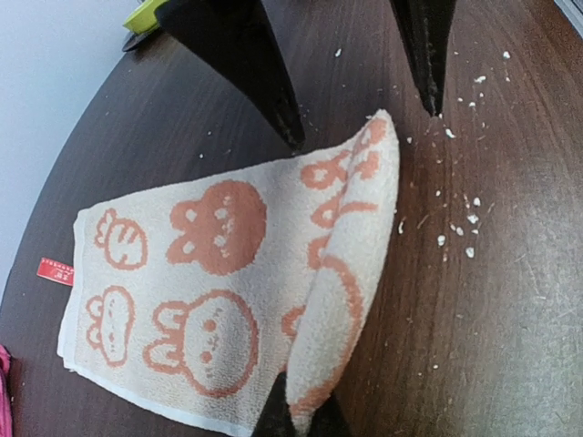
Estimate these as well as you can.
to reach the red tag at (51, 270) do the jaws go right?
no
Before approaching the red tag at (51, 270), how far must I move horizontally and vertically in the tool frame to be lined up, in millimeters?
left 272mm, down 62mm
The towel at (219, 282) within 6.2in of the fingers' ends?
yes
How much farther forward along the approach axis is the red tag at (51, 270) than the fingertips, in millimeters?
149mm
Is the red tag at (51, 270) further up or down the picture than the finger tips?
up
